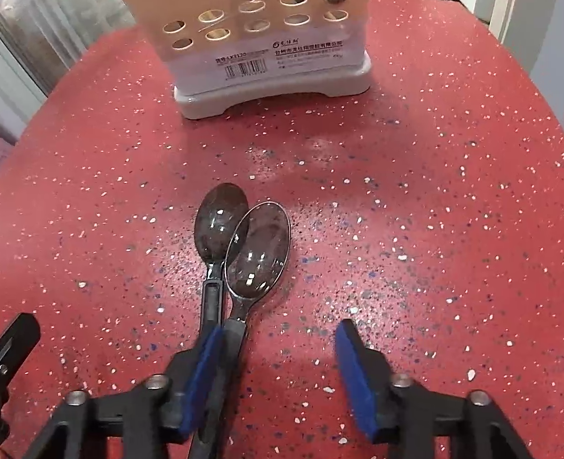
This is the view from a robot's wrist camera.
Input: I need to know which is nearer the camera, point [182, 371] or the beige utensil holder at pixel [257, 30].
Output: Point [182, 371].
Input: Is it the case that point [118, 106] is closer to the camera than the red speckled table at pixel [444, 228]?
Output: No.
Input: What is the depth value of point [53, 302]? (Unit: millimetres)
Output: Approximately 153 mm.
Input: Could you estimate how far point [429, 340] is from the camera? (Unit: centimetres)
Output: Approximately 11.4 cm.
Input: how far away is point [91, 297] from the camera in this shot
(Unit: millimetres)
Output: Approximately 149 mm.
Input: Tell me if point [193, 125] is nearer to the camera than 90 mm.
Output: No.
